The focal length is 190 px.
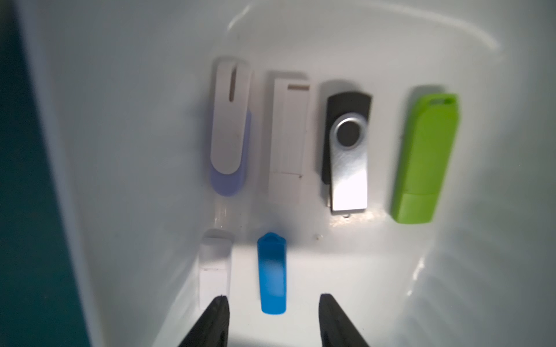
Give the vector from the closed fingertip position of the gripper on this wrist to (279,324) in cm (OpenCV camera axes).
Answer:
(0.3, 5.1, 5.2)

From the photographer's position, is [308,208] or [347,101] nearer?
[347,101]

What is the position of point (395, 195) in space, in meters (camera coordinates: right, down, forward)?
(0.065, 0.007, 0.105)

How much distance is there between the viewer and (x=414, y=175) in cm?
9.7

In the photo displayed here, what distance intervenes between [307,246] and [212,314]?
0.065 metres

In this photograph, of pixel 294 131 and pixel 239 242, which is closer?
pixel 294 131

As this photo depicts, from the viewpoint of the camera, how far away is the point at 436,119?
8.7cm

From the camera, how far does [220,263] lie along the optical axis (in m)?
0.129

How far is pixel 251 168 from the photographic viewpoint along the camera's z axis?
10.9 cm

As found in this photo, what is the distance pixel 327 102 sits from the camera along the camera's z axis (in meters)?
0.092

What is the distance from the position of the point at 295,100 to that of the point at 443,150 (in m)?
0.073

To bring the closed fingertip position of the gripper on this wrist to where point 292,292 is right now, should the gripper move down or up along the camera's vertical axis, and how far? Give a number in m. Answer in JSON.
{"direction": "down", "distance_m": 0.022}

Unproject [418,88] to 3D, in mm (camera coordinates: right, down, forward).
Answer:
(64, -39, 87)

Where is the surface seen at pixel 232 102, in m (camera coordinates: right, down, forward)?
(-0.020, -0.036, 0.093)

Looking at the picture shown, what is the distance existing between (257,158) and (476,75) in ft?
0.338

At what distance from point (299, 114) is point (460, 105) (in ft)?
0.236

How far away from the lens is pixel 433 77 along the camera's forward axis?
3.34 inches

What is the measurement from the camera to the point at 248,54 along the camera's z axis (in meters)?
0.089

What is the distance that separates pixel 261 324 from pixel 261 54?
0.168 metres

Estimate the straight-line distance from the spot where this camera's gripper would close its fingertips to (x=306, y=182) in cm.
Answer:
5.5

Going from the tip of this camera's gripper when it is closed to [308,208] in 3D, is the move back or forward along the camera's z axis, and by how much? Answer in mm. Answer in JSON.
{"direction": "forward", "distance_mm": 19}

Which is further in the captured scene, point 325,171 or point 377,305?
point 377,305

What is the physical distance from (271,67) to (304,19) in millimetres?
22

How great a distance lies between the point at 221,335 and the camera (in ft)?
0.270

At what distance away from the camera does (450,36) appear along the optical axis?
3.12 inches
